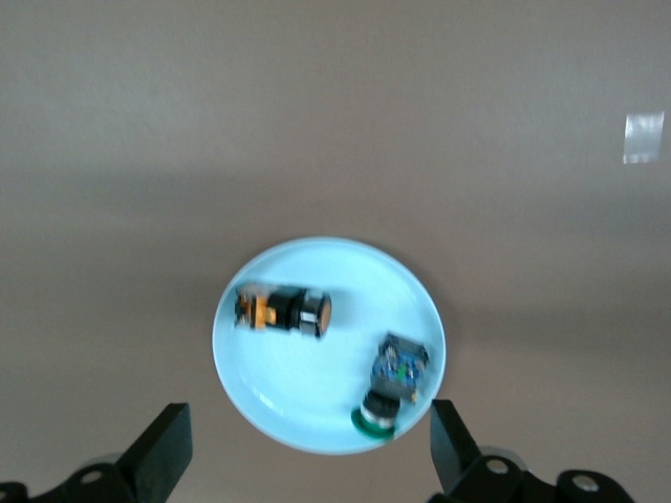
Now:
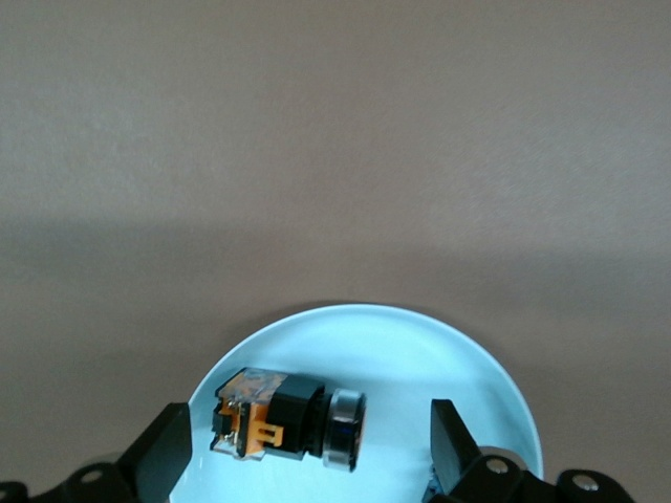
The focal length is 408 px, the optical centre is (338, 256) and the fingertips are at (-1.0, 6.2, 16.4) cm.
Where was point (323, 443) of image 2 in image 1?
[299, 323]
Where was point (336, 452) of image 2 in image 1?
[307, 328]
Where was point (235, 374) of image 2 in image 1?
[248, 283]
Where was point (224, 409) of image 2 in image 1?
[241, 303]
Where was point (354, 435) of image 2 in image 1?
[317, 318]
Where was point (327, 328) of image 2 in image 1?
[307, 253]
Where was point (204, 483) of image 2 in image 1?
[234, 345]
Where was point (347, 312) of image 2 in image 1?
[321, 243]
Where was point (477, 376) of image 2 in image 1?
[405, 288]
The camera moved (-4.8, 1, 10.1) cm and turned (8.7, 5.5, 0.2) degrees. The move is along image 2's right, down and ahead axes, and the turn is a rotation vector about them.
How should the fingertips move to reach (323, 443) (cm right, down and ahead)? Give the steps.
Match in image 1: (299, 323)
Lens distortion: small
With the camera's turn undone = (299, 323) rotated by (-8.7, -5.5, -0.2) degrees = (257, 390)
Parallax in x = 257 − 323 = -66 px
Pixels from centre = 257 − 338 = -81 px
Depth = (focal length × move right − pixels from centre × move ahead) ÷ parallax = (408 × (-4.8) − (-81) × 10.1) ÷ (-66) = (-1958.4 − (-818.1)) ÷ (-66) = -1140.3 ÷ (-66) = 17.3 cm
Right of the camera = (x − centre x) × depth ÷ focal length = (323 − 338) × 17.3 ÷ 408 = -0.6 cm
Down from the camera = (y − centre y) × depth ÷ focal length = (443 − 256) × 17.3 ÷ 408 = 7.9 cm
Offset = (right, down, depth) − fingertips = (-0.6, 7.9, 17.3) − (-1.0, 6.2, 16.4) = (0.4, 1.7, 0.9) cm
Between the fingers? no
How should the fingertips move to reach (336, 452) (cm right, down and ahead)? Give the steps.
Match in image 1: (307, 328)
Lens distortion: small
With the camera's turn undone = (307, 328) rotated by (-8.7, -5.5, -0.2) degrees = (265, 396)
Parallax in x = 265 − 336 = -71 px
Pixels from centre = 265 − 338 = -73 px
Depth = (focal length × move right − pixels from centre × move ahead) ÷ parallax = (408 × (-4.8) − (-73) × 10.1) ÷ (-71) = (-1958.4 − (-737.3)) ÷ (-71) = -1221.1 ÷ (-71) = 17.2 cm
Right of the camera = (x − centre x) × depth ÷ focal length = (336 − 338) × 17.2 ÷ 408 = -0.1 cm
Down from the camera = (y − centre y) × depth ÷ focal length = (452 − 256) × 17.2 ÷ 408 = 8.3 cm
Offset = (right, down, depth) − fingertips = (-0.1, 8.3, 17.2) − (-1.0, 6.2, 16.4) = (0.9, 2.1, 0.8) cm
Between the fingers? no
